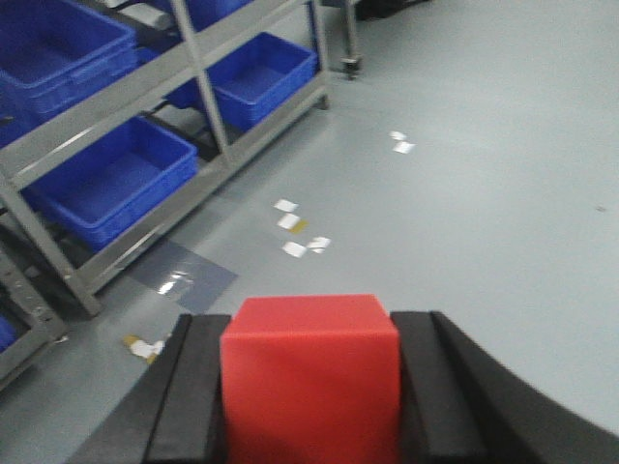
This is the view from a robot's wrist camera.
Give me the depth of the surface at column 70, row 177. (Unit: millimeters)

1545 mm

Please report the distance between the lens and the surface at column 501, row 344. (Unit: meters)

1.165 m

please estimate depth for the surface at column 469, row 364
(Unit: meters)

0.089 m

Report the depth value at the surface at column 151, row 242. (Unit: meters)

1.516 m

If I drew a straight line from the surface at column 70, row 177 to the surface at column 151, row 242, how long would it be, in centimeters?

33.7 cm

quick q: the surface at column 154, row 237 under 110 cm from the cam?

nope

